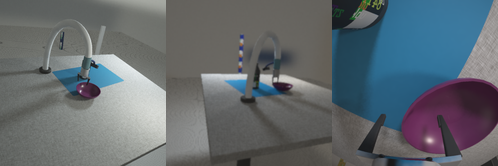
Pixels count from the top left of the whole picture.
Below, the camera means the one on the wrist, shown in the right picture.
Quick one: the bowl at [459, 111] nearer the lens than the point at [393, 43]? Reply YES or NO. NO
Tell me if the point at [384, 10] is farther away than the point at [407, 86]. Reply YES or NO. NO
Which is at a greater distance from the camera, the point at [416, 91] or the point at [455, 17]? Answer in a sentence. From the camera's viewpoint, the farther of the point at [416, 91] and the point at [455, 17] is the point at [416, 91].
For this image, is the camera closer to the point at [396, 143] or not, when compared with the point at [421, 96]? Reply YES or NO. NO
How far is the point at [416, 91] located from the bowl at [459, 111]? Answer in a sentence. Measured point to point, the point at [416, 91] and the bowl at [459, 111] are 87 mm apart.
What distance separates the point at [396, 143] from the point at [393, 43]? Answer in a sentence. From the point at [396, 143] to the point at [393, 43] it is 226 mm.
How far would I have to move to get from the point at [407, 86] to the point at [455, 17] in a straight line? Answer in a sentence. distance from the point at [407, 86] to the point at [455, 17] is roughly 120 mm
